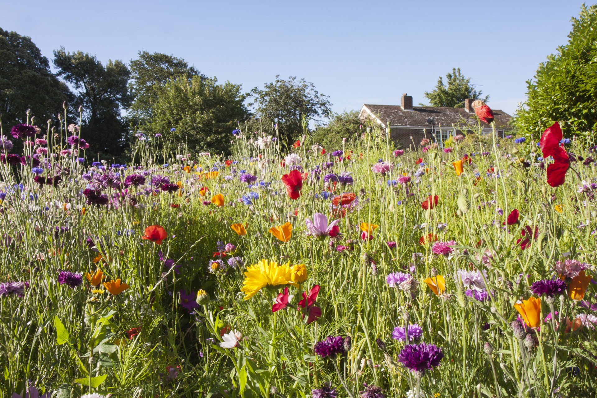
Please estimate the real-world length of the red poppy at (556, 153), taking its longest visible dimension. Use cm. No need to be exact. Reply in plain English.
Around 8cm long.
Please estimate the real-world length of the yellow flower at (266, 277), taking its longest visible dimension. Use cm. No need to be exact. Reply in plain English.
Around 6cm long.
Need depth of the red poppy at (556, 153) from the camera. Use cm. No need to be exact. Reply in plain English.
The red poppy at (556, 153) sits about 51cm away.
